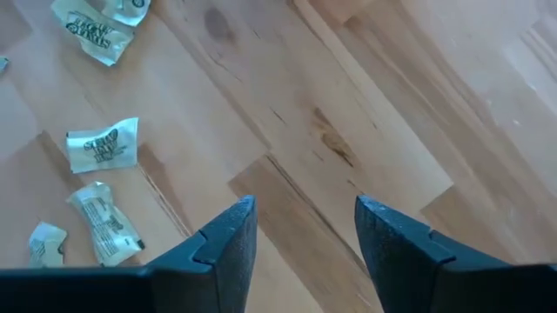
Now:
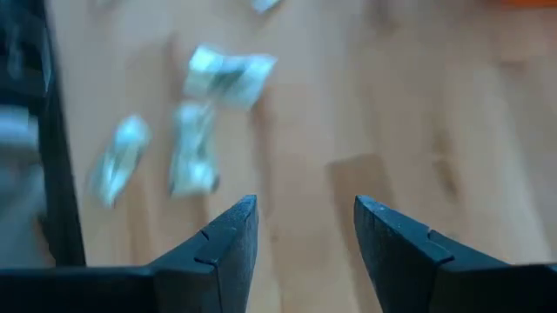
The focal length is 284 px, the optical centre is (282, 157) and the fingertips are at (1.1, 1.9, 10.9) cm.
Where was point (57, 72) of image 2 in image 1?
out of view
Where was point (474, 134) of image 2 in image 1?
[343, 98]
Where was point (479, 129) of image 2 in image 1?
[345, 92]
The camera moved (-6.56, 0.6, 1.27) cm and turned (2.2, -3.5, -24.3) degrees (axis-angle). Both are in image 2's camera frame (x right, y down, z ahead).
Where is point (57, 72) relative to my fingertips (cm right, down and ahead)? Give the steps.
In image 1: out of view, so can't triangulate
Depth ~ 22.0 cm
Right of the camera ~ -17.7 cm
Down from the camera ~ -6.7 cm
From the fingertips = (right, down, depth) - fingertips = (-17.7, -6.7, 22.0) - (1.1, 1.9, 10.9) = (-18.8, -8.6, 11.1) cm
Would the fingertips close on that exact spot? no
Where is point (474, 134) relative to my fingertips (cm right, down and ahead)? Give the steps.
In image 1: (343, 98)
Lens distortion: small
With the camera's turn undone = (343, 98) rotated by (-2.2, 3.5, 24.3) degrees = (377, 142)
Disparity in x = 377 - 474 = -97 px
Pixels from centre = 377 - 282 = 95 px
Depth = (focal length * move right - pixels from centre * move ahead) / disparity = (284 * (-6.56) - 95 * 1.27) / (-97) = (-1863.04 - 120.65) / (-97) = -1983.69 / (-97) = 20.5 cm
Right of the camera ~ 14.1 cm
Down from the camera ~ -1.7 cm
From the fingertips = (right, down, depth) - fingertips = (14.1, -1.7, 20.5) - (1.1, 1.9, 10.9) = (13.0, -3.6, 9.6) cm
Would the fingertips close on that exact spot? no
